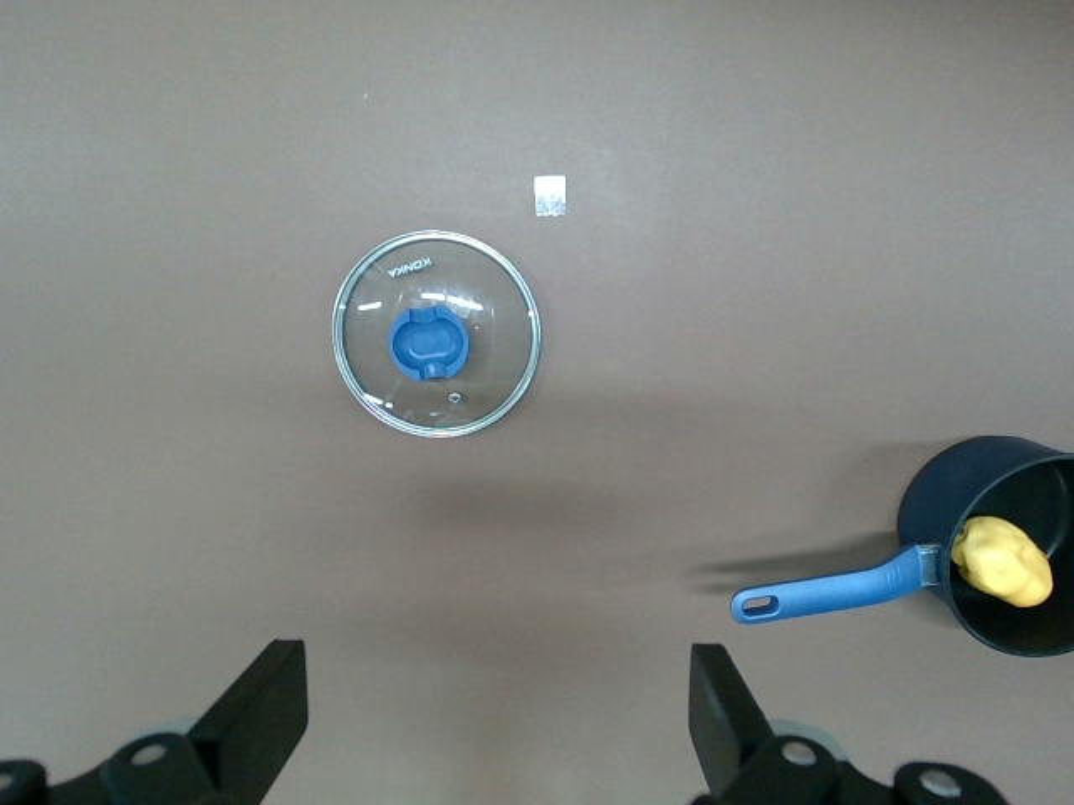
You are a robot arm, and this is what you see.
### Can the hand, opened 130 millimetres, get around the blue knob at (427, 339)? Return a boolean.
true

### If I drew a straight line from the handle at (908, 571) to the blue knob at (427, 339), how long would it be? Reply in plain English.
The distance is about 415 millimetres.

